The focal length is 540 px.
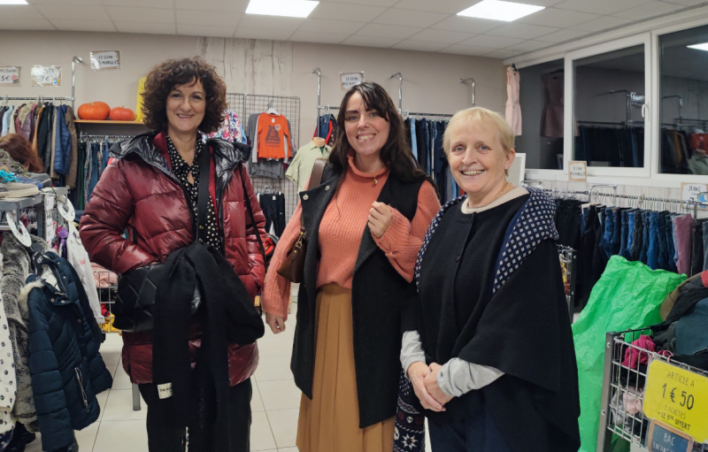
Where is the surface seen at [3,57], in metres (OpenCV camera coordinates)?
(-3.80, -1.83, 5.83)

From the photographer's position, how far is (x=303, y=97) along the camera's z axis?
6.55 meters

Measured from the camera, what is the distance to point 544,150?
6742 mm

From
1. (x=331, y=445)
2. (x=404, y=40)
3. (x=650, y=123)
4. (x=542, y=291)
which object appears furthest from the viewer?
(x=404, y=40)

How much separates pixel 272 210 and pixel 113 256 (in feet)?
13.9

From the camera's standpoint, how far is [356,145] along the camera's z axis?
1.74 metres

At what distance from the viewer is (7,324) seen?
173cm

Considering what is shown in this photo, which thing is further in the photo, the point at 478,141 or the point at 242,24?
the point at 242,24

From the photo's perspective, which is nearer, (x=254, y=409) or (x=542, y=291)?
(x=542, y=291)

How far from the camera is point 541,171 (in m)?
6.64

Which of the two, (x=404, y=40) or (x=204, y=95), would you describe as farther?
(x=404, y=40)

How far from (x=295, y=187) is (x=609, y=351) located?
16.8 feet

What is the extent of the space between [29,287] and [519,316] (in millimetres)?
1586

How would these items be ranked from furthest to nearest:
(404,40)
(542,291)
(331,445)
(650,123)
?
(404,40), (650,123), (331,445), (542,291)

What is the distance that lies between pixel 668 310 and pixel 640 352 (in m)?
0.65

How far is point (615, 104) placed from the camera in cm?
563

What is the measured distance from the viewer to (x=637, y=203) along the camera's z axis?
4961 mm

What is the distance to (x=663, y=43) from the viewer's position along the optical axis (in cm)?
508

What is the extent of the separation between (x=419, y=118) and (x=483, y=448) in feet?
19.4

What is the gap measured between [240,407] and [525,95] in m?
6.32

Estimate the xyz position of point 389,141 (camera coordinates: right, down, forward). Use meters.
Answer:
(0.12, -0.28, 1.77)

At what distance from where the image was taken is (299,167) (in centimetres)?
593

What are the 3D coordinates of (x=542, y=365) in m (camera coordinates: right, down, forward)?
(0.44, 0.32, 1.24)
